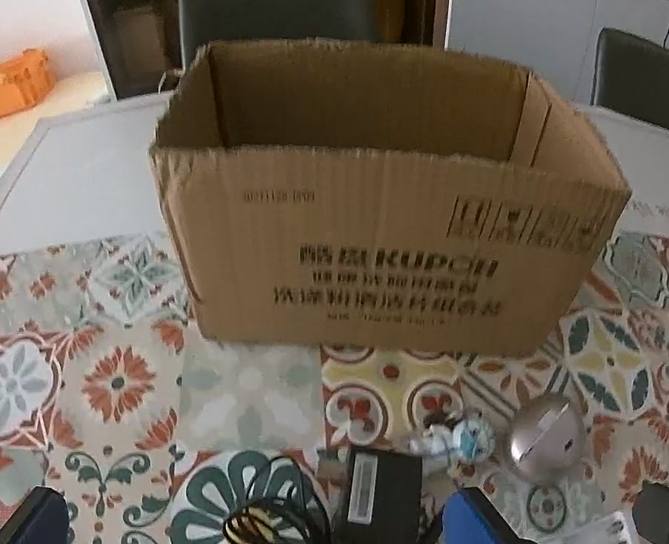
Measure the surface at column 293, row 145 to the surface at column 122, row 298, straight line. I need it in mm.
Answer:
~177 mm.
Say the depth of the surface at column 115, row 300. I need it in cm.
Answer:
~32.2 cm.
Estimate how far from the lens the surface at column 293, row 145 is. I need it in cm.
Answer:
~34.3 cm.
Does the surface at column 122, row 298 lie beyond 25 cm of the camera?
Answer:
Yes.
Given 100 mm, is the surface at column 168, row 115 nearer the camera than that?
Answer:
No.
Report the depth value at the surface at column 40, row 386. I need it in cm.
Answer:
~26.9 cm.
